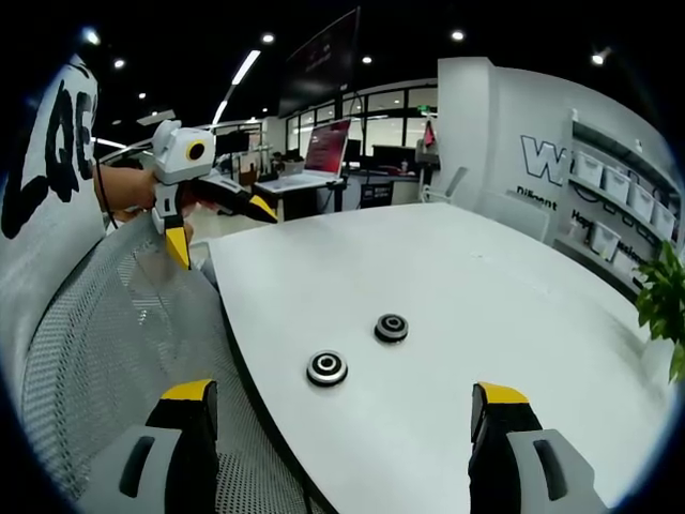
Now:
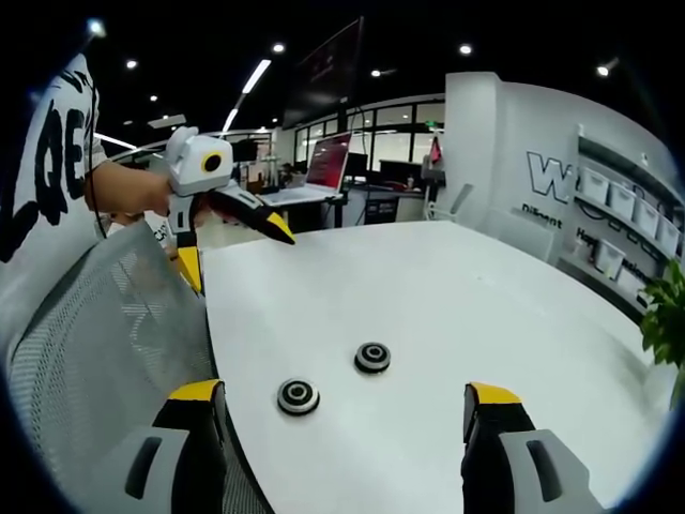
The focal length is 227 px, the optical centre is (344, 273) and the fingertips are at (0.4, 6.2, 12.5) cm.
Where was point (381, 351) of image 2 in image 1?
[399, 322]
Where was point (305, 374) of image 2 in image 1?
[331, 346]
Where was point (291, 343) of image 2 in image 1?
[311, 319]
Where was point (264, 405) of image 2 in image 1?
[294, 378]
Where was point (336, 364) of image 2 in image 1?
[357, 336]
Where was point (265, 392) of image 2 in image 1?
[294, 366]
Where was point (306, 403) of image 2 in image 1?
[336, 374]
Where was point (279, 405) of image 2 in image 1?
[309, 377]
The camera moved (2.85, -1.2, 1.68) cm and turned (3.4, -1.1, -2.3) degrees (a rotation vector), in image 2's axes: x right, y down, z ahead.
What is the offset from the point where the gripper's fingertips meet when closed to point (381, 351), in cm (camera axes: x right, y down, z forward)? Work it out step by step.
Same point in image 1: (399, 322)
Lens distortion: small
Corrected for the turn = (399, 322) rotated by (-3.4, 1.1, 2.3) degrees = (402, 339)
Shift in x = 402 − 381 = 21 px
Pixels from centre = 402 − 344 = 58 px
Depth = (focal length × move right − pixels from centre × move ahead) ÷ shift = (227 × 2.85 − 58 × 1.68) ÷ 21 = (646.95 − 97.44) ÷ 21 = 549.51 ÷ 21 = 26.2 cm
Right of the camera ≈ 4.5 cm
Down from the camera ≈ 9.5 cm
From the fingertips = (right, down, depth) − fingertips = (4.5, 9.5, 26.2) − (0.4, 6.2, 12.5) = (4.1, 3.3, 13.7) cm
Is that point where the fingertips would close? no
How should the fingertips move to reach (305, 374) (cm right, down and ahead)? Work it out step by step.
Same point in image 1: (331, 346)
Lens distortion: too large to triangulate
Estimated depth ≈ 24.7 cm
Right of the camera ≈ -4.6 cm
Down from the camera ≈ 11.9 cm
From the fingertips = (right, down, depth) − fingertips = (-4.6, 11.9, 24.7) − (0.4, 6.2, 12.5) = (-5.0, 5.7, 12.2) cm
Is that point where the fingertips would close? no
